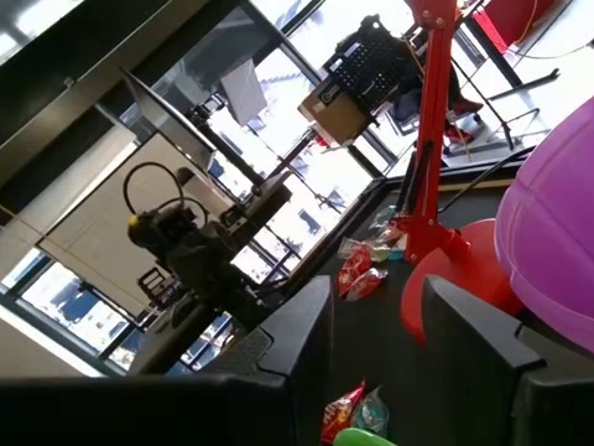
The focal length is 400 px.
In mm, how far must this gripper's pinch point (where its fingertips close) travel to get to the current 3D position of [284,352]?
50

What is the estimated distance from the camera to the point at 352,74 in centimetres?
237.9

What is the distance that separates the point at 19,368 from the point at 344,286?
3697 millimetres

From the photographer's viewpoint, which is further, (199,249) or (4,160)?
(4,160)

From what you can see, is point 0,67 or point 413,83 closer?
point 413,83

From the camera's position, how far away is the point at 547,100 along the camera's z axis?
2586 mm

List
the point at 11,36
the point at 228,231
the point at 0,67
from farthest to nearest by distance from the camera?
the point at 0,67 → the point at 11,36 → the point at 228,231

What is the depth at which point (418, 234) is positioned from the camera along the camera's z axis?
37.6 centimetres

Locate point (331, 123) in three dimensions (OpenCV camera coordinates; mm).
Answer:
(219, -623, 2508)

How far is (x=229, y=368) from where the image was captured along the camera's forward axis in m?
0.06

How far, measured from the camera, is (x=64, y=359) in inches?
136.60

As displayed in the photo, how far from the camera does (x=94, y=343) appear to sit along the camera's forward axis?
371.9 centimetres

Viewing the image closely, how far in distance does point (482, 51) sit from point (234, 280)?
3560mm

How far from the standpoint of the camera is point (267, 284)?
84.0cm

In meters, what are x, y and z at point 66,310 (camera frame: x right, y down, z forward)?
(-1.969, 0.753, 3.688)

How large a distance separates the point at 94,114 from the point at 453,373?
13.744ft

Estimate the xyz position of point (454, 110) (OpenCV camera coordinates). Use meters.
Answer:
(1.328, -0.943, 3.243)

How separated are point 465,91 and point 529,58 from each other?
2.218 ft

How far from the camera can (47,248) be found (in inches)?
126.26

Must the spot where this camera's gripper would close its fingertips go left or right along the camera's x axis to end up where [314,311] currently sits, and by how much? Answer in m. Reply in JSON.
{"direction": "left", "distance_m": 0.020}

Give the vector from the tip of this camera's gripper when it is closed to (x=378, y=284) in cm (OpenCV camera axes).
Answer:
(8.9, 6.6, 43.8)

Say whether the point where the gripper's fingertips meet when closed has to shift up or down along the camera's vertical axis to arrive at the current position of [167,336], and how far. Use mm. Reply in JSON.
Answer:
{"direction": "down", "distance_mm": 314}

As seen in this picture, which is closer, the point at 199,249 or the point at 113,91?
the point at 199,249

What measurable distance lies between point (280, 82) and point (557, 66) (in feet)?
8.06

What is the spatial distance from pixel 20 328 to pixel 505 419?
13.459 feet

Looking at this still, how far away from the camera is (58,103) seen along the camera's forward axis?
3657 millimetres

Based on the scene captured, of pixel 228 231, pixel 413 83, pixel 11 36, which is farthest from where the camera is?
pixel 11 36
